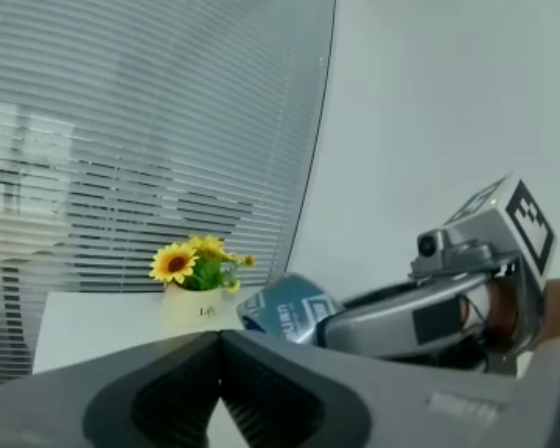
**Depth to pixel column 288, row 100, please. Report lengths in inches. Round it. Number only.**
26

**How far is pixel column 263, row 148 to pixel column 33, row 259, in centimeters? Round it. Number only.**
63

